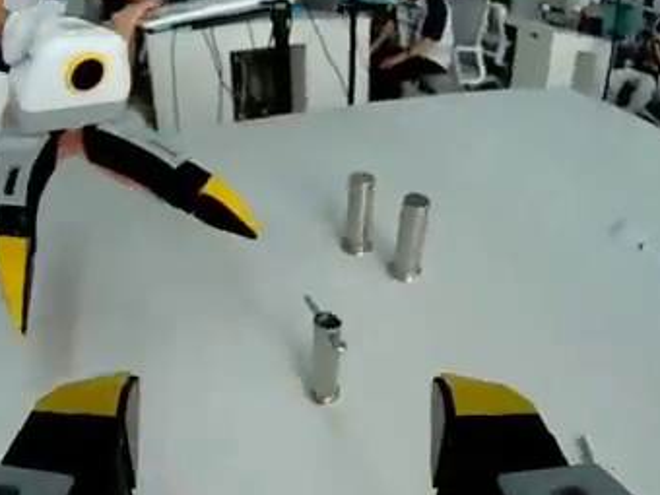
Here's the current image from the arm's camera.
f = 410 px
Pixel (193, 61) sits 175cm from the camera.
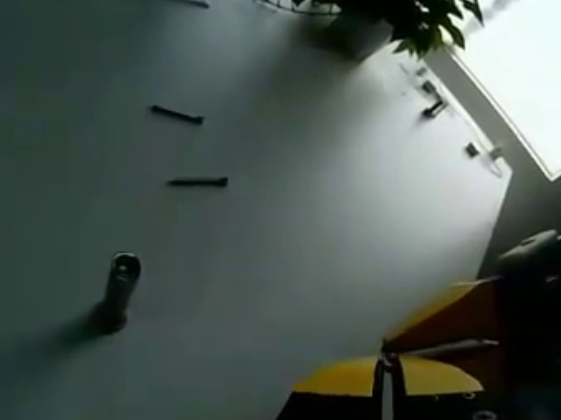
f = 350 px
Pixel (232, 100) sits 37cm from the camera.
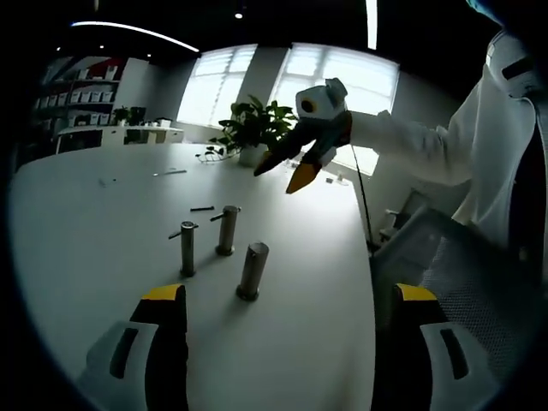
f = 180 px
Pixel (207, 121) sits 304cm from the camera.
